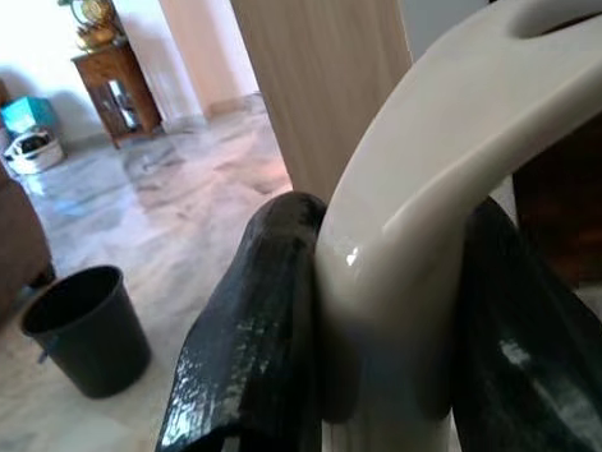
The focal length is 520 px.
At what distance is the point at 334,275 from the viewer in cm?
6.4

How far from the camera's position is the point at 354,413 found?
74 millimetres

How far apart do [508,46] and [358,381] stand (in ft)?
0.15

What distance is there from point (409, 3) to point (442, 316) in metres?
0.85

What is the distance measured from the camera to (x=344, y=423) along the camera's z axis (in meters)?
0.08

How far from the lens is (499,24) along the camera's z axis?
0.07 metres

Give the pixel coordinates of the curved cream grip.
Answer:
[486,130]

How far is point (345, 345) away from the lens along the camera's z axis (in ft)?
0.22

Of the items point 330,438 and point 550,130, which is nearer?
point 550,130

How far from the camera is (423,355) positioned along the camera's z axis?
0.222 ft

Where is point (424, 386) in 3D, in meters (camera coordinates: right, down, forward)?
(0.017, 0.021, 0.072)

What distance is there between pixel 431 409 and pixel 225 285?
35mm

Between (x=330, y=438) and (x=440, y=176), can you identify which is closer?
(x=440, y=176)

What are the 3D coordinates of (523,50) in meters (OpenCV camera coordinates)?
(0.027, -0.021, 0.061)

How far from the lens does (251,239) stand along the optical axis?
0.07m

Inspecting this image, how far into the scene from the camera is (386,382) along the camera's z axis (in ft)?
0.23
